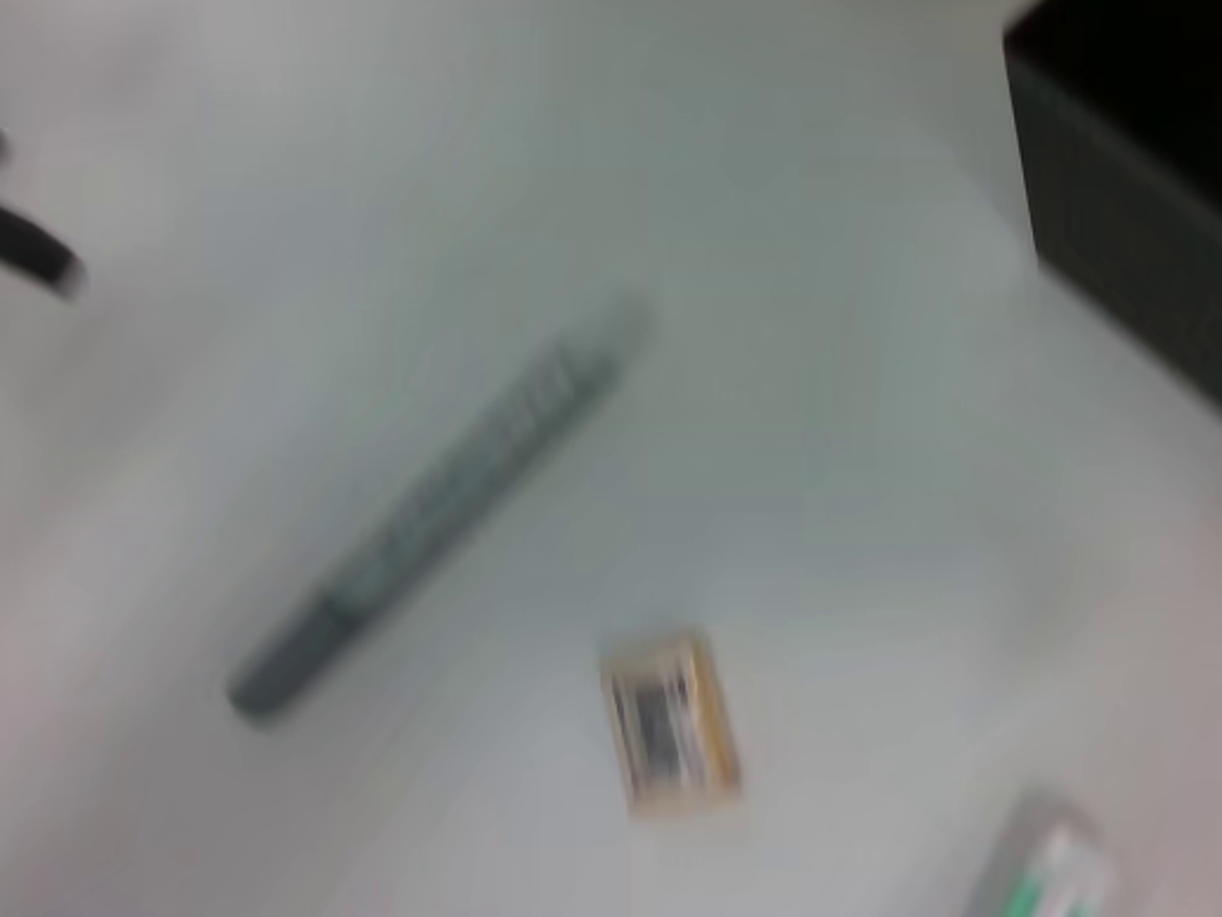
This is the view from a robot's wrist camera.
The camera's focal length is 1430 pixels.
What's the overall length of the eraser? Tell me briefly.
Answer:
around 3.5 cm
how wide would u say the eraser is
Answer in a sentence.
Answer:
It measures about 2.4 cm.
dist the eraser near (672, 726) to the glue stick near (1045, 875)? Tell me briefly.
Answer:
roughly 7.7 cm
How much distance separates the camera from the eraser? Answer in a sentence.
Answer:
It's about 29.4 cm away.
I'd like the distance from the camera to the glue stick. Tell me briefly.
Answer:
Around 27.3 cm.
